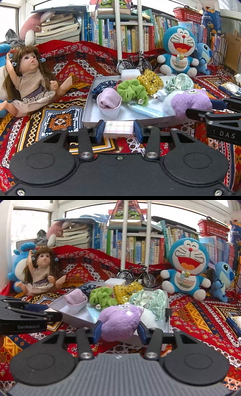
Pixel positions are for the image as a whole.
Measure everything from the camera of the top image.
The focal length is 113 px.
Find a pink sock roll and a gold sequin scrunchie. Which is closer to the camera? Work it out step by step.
Pink sock roll: at (109, 102), depth ≈ 23.1 cm
Gold sequin scrunchie: at (150, 82), depth ≈ 32.0 cm
Depths: 23.1 < 32.0
Answer: pink sock roll
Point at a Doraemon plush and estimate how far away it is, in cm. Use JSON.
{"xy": [179, 53], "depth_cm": 42.9}
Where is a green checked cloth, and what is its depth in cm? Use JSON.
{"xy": [179, 83], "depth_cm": 27.0}
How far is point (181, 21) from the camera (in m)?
0.55
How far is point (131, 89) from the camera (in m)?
0.27
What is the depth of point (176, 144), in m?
0.07
